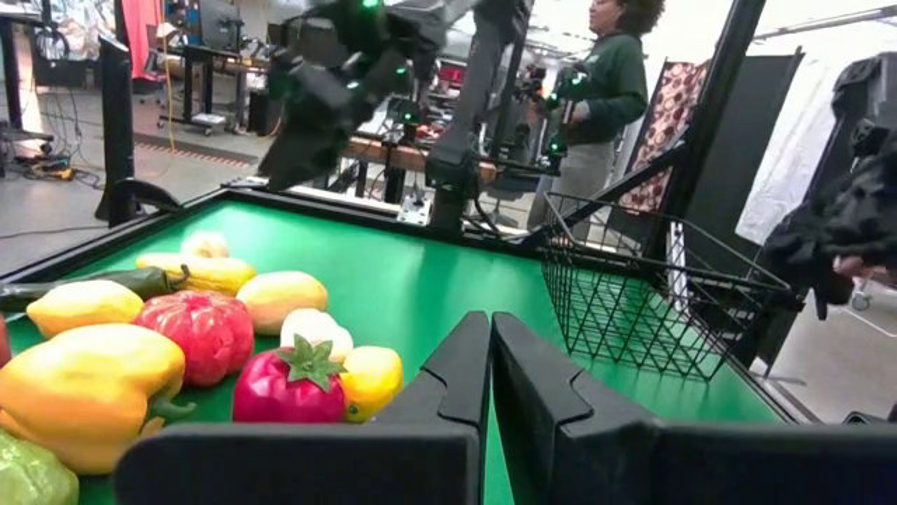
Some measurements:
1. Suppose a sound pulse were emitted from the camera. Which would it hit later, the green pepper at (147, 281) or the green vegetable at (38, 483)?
the green pepper
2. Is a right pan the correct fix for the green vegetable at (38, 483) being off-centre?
no
